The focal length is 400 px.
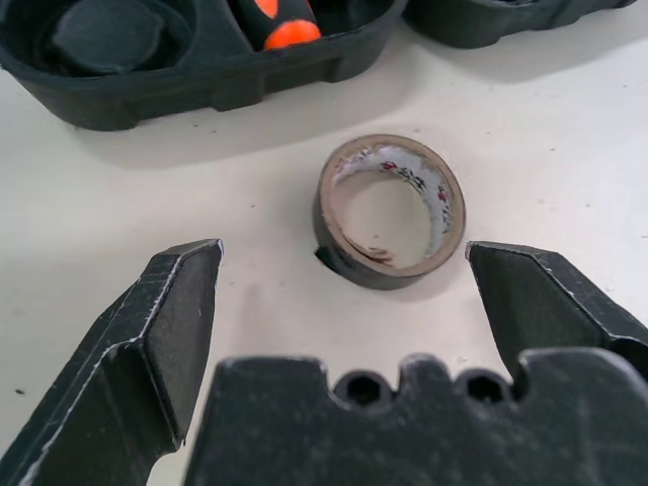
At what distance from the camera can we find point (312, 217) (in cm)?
14.1

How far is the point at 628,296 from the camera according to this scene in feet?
0.486

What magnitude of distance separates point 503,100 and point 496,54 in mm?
25

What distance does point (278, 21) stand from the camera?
5.37 inches

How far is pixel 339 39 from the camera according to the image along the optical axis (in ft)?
0.424

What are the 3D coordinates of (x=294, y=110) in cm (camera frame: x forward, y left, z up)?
(15.4, 1.0, 4.9)

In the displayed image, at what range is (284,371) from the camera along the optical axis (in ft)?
0.175

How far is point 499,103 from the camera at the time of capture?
171 millimetres

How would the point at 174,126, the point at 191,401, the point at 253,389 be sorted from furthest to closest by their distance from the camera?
the point at 174,126 > the point at 191,401 > the point at 253,389

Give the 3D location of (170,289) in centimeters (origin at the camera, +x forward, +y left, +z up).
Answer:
(6.8, 2.6, -0.9)

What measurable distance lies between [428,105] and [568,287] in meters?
0.114

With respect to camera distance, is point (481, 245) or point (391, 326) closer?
point (481, 245)

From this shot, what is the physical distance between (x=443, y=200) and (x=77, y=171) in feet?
0.412

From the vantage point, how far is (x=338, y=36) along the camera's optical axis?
0.129 metres

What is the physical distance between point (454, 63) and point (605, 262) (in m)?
0.102

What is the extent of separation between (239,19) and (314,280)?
9.4 centimetres

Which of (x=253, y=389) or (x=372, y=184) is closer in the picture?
(x=253, y=389)

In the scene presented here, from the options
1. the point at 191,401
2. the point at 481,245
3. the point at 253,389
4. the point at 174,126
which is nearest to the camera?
the point at 253,389

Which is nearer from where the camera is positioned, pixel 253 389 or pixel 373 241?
pixel 253 389

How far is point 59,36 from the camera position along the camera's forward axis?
0.421ft

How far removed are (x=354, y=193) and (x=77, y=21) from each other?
0.108 m

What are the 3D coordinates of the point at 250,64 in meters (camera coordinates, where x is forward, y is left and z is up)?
(0.124, 0.022, 0.054)

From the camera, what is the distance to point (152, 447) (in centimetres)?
6.5
